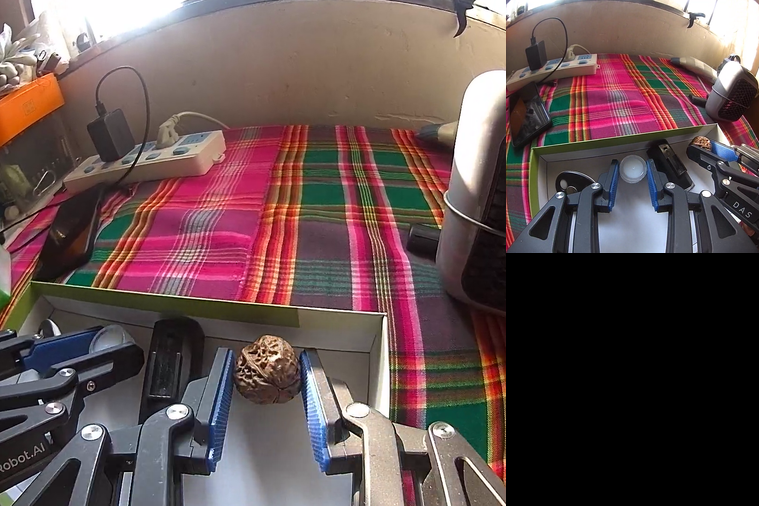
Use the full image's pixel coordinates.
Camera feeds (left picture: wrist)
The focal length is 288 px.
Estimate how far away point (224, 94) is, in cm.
36.7
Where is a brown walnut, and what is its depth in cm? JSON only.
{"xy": [267, 370], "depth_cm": 10.6}
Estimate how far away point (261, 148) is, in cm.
31.7
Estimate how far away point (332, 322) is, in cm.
12.1
